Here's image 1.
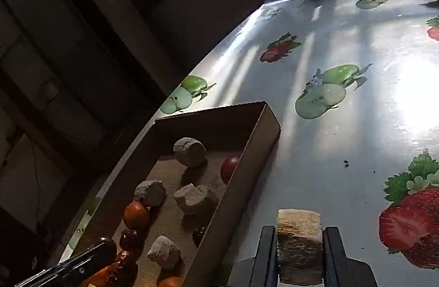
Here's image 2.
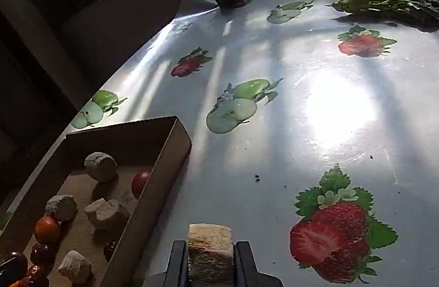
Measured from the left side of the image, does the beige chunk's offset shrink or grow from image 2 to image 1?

grow

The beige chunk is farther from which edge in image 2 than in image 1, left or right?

right

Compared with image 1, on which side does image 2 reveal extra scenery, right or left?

right

